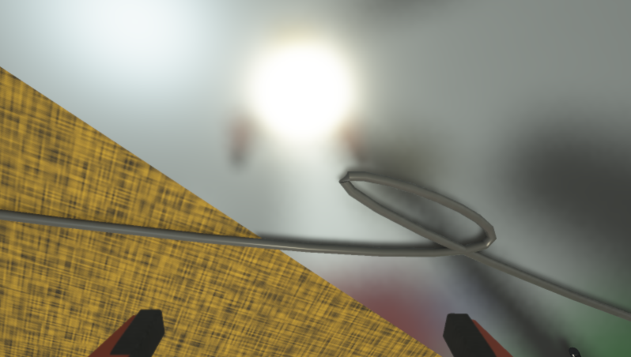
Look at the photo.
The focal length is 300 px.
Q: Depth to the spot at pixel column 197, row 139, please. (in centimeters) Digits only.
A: 15.5
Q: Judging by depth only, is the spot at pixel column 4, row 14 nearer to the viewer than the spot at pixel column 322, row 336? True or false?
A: True
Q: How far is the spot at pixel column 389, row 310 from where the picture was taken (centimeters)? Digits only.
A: 20.7
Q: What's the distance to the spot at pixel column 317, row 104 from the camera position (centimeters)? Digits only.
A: 15.3
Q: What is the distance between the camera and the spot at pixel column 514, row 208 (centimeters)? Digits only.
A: 18.3
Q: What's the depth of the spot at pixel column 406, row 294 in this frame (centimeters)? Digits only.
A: 20.3
